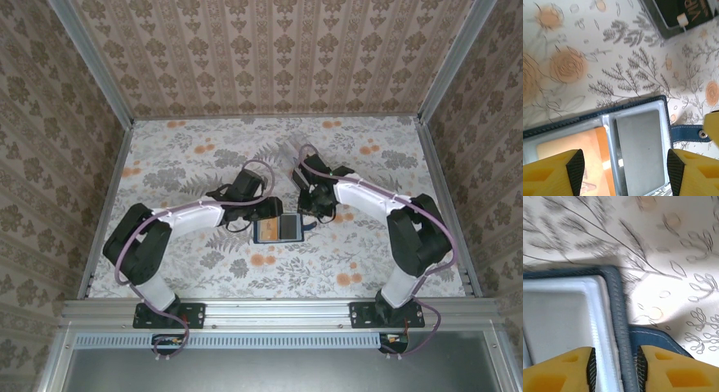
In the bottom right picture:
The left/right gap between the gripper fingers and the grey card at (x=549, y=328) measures 4 centimetres left.
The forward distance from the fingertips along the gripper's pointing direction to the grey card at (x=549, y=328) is 5 centimetres.
